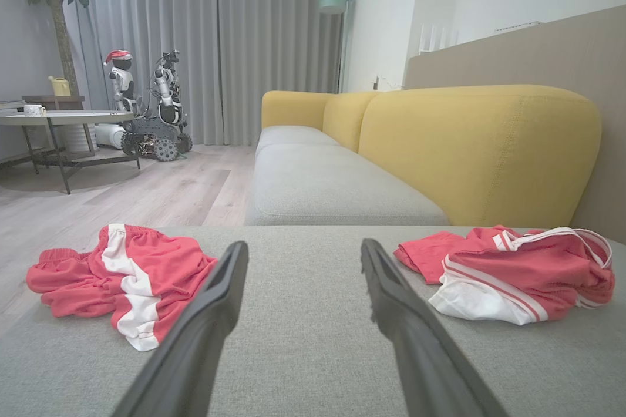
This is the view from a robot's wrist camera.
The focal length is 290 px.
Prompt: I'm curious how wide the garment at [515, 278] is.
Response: I'd put it at 11.0 cm.

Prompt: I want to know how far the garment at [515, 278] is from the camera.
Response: The depth is 32.3 cm.

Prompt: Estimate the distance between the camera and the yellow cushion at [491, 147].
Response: About 71.2 cm from the camera.

